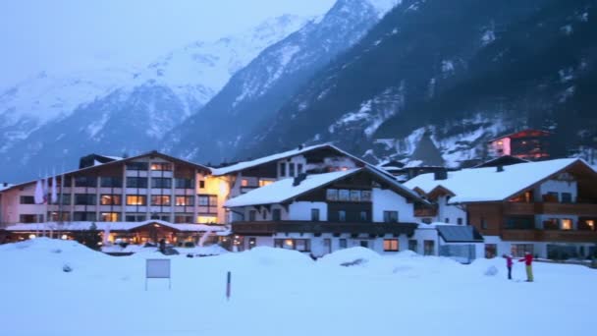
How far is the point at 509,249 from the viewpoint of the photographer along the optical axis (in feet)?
214

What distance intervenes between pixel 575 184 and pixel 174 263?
4512cm

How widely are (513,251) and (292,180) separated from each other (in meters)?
22.4

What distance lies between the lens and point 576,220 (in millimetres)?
67938

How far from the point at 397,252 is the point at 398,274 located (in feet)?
89.1

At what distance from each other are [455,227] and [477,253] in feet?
11.6

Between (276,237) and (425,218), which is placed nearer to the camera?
(276,237)

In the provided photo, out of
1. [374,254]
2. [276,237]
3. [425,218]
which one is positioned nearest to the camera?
[374,254]

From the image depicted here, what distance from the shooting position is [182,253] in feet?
201

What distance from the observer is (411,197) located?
219 ft

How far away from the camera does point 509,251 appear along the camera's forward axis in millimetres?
65375

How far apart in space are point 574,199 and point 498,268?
31.8 meters

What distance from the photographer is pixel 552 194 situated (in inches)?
2670

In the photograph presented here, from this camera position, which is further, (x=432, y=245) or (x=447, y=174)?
(x=447, y=174)

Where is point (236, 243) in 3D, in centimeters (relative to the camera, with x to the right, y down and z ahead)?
(-667, 803, 7388)

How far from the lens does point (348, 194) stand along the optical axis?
64750 millimetres

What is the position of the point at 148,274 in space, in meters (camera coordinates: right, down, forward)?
(-5.99, 4.26, 27.62)

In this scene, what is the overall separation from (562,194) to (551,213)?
3607 mm

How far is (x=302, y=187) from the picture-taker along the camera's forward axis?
63344mm

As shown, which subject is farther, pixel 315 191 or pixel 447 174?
pixel 447 174

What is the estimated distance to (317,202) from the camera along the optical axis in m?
62.9

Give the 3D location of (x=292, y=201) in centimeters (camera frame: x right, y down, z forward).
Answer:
(-57, 301, 6131)

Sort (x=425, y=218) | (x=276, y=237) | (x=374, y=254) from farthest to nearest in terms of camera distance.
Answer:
(x=425, y=218) → (x=276, y=237) → (x=374, y=254)
